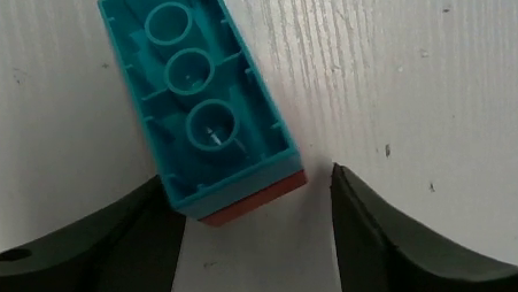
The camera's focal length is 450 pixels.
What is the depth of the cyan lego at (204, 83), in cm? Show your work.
Actual span ≈ 3.0 cm
Edge pixels: (139, 115), (252, 60)
Apparent span = √((252 - 139)² + (115 - 60)²) = 126 px
Depth = focal length · actual span / apparent span = 450 · 3.0 / 126 = 10.7 cm
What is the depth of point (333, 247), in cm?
16.0
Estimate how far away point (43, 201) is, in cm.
14.8
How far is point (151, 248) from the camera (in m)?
0.111
